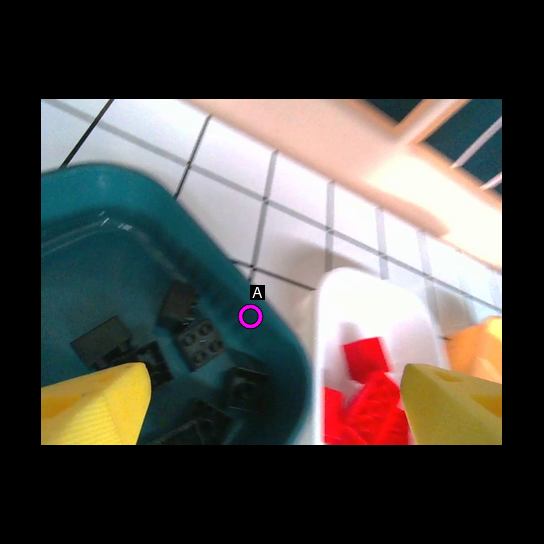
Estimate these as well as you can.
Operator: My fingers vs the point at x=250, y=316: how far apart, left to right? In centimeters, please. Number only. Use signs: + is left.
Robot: 1.8
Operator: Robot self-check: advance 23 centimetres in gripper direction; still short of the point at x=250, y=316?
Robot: no
